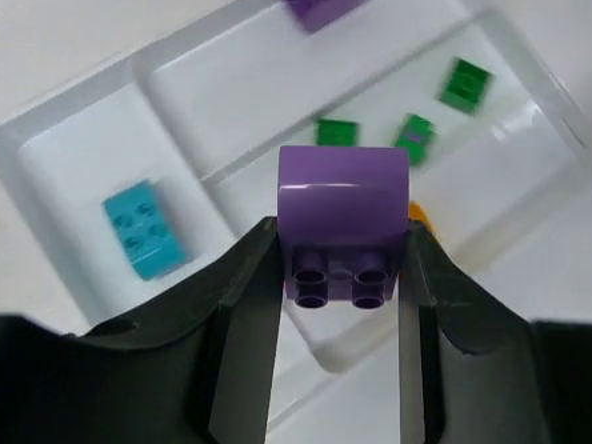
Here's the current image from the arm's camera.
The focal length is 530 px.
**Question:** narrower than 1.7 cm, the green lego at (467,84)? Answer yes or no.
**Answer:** no

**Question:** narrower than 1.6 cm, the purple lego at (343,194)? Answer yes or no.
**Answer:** no

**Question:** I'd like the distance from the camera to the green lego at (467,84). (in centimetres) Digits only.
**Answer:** 40.7

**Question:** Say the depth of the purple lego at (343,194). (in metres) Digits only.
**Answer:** 0.124

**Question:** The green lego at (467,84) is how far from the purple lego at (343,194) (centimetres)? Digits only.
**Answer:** 30.6

